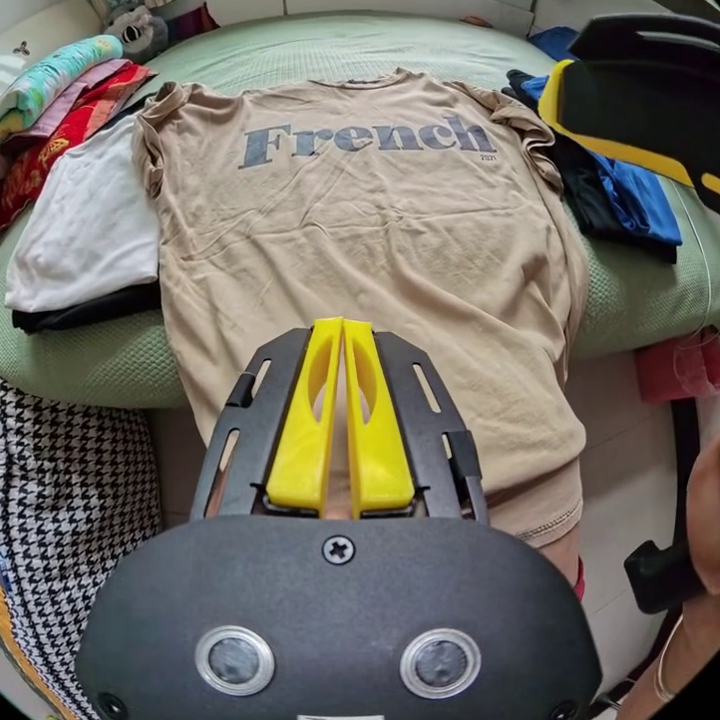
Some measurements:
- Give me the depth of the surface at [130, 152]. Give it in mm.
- 231 millimeters.
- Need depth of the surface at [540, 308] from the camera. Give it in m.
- 0.259 meters.
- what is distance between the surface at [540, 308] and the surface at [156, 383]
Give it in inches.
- 17.2 inches.
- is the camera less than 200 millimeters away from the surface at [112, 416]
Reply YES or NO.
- NO.
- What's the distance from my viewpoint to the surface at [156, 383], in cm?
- 27.4 centimeters.
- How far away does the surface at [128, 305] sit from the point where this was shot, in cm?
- 24.4 centimeters.
